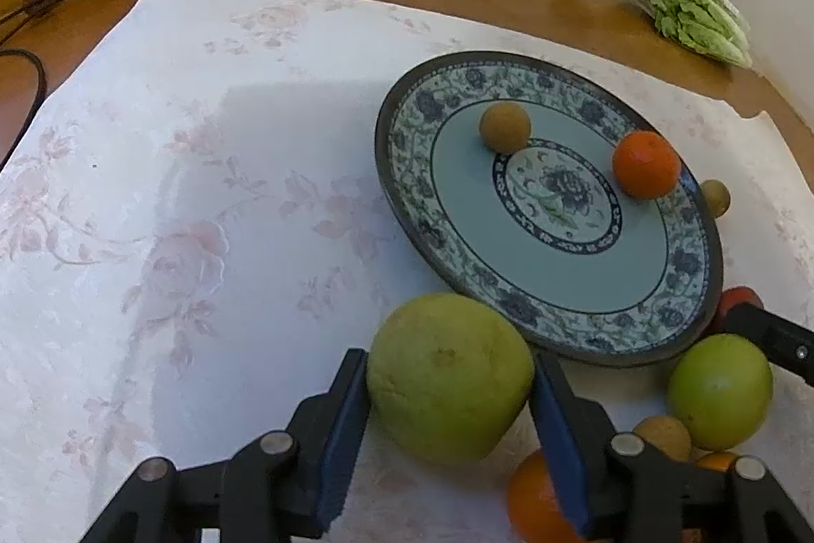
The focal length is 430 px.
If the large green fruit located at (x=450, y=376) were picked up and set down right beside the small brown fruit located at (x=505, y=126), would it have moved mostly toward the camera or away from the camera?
Away from the camera.

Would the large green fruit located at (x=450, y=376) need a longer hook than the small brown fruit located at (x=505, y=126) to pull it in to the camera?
No.

